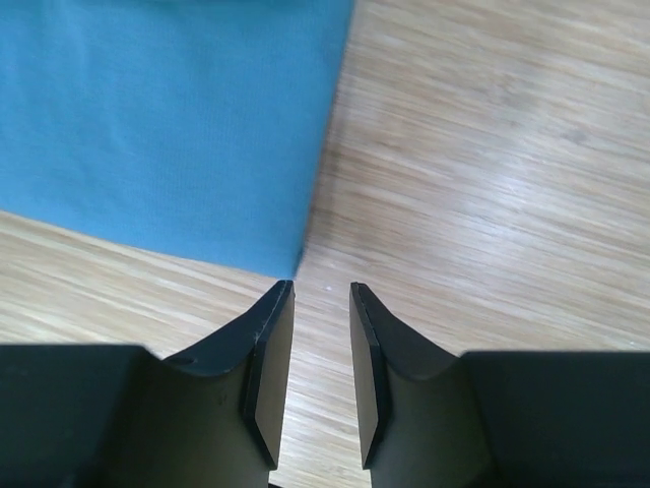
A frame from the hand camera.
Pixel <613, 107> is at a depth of 15.0 cm.
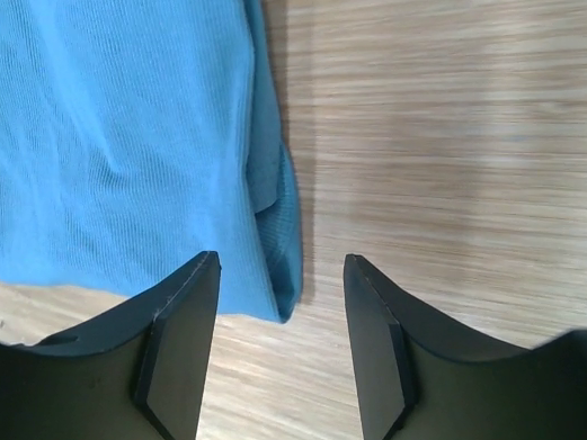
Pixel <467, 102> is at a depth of 15.9 cm.
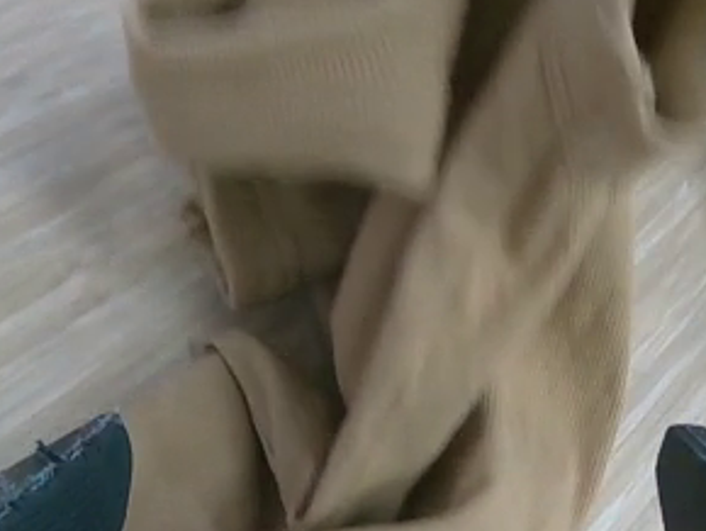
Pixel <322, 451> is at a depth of 27.2 cm.
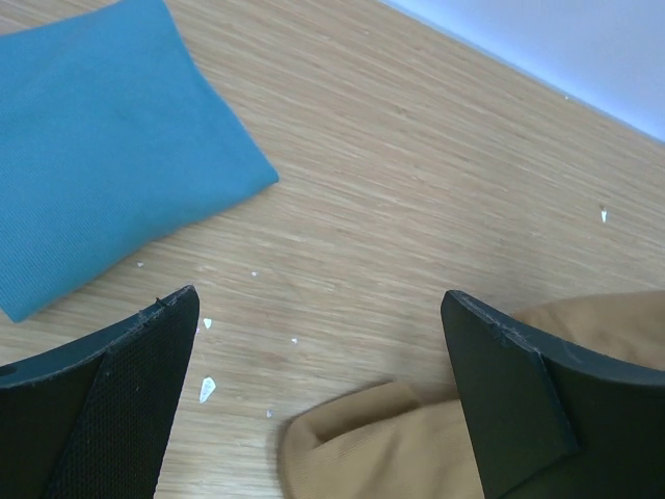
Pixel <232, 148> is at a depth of 31.5 cm.
